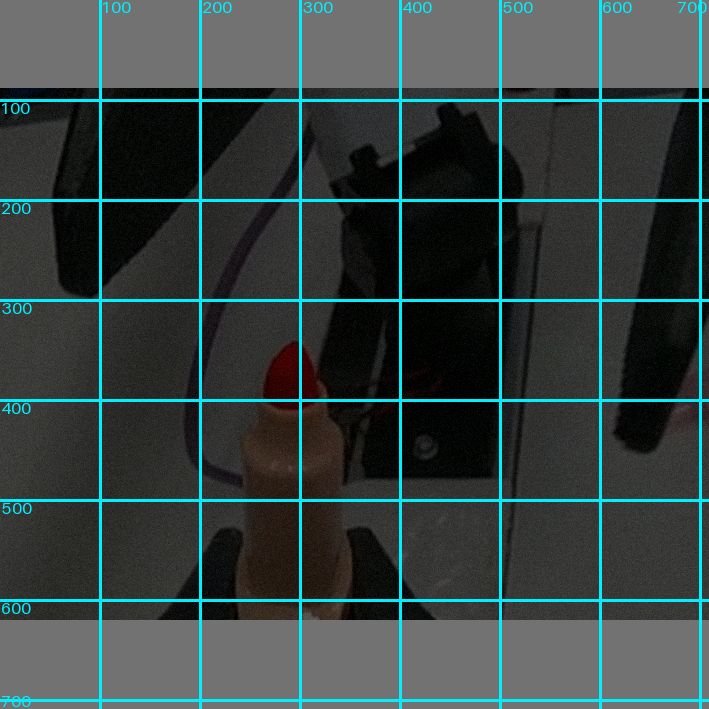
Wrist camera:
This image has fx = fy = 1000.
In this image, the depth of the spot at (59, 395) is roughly 650 mm.
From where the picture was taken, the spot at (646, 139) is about 684 mm away.
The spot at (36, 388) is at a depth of 661 mm.
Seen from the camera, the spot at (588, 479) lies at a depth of 508 mm.
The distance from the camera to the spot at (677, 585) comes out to 455 mm.
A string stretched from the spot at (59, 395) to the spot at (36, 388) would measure 22 mm.
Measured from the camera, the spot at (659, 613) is 448 mm away.
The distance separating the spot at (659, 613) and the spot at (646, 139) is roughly 356 mm.
